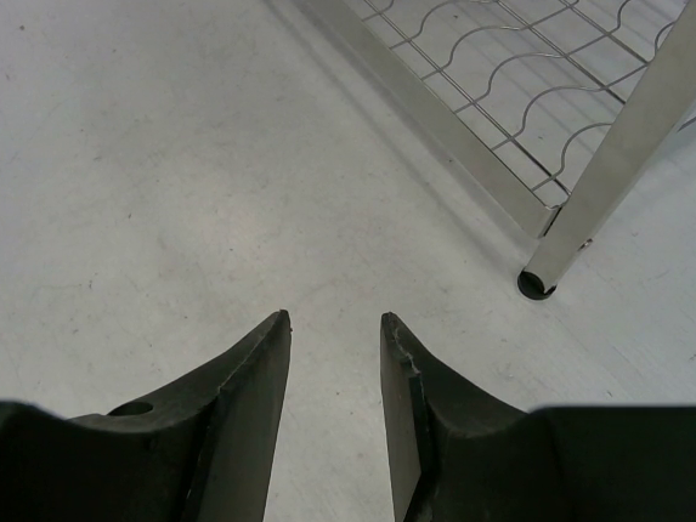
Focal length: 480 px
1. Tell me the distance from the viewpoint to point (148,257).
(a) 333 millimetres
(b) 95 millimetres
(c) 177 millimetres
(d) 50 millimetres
a
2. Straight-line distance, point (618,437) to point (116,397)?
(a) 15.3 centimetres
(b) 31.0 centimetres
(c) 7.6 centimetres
b
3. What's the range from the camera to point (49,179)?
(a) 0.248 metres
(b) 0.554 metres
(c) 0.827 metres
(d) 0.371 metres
d
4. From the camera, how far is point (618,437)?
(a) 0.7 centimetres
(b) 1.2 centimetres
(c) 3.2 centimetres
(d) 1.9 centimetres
c
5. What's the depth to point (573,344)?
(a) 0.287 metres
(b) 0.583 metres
a
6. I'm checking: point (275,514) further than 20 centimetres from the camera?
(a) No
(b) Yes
b
